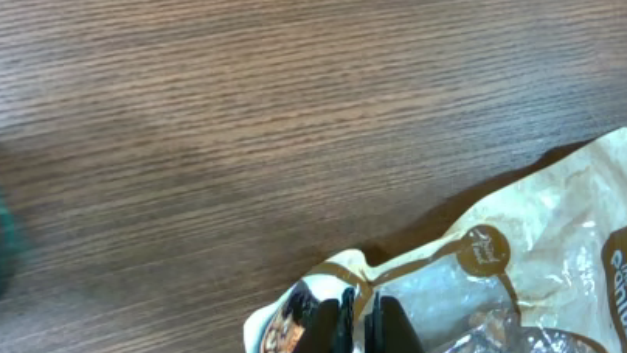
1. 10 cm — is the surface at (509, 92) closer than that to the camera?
nope
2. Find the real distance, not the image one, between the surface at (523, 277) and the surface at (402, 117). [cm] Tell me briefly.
My estimate is 9.2 cm.
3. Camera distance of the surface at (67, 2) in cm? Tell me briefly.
Looks like 19.7 cm.
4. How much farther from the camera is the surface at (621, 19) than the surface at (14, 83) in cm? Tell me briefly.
It's 4.7 cm deeper.
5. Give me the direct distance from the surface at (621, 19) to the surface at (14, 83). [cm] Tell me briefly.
Looks like 27.9 cm.
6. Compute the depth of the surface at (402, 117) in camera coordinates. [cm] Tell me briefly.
22.4 cm from the camera.
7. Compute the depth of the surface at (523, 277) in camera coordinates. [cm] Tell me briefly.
Its depth is about 22.4 cm.
